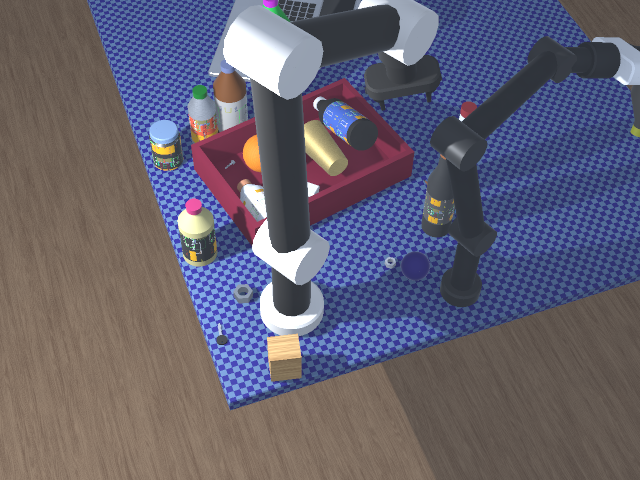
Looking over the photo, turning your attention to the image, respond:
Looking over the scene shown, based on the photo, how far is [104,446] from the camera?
245.3 centimetres

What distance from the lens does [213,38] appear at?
2338mm

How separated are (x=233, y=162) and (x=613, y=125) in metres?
0.84

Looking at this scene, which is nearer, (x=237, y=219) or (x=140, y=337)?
(x=237, y=219)

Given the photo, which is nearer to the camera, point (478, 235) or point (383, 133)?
point (478, 235)

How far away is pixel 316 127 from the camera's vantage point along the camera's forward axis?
205.4 cm

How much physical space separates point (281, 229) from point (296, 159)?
17.3cm

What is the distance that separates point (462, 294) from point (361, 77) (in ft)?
2.14

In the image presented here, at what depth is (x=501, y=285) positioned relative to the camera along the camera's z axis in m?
1.91

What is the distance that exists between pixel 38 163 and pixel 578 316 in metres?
1.67

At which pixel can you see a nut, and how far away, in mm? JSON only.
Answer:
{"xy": [244, 297], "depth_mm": 1863}

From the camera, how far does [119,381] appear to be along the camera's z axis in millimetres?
2566

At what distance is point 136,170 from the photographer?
9.896 ft

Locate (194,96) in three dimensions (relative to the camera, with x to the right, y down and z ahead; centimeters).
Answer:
(-25.8, -29.5, 201.7)

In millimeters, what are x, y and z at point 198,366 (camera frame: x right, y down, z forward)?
(-321, 334, 2597)

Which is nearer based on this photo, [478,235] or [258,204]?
[478,235]

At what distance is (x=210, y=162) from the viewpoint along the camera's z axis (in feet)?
6.54

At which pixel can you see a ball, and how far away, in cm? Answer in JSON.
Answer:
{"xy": [415, 265], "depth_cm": 187.2}

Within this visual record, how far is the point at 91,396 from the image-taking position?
253.8 centimetres
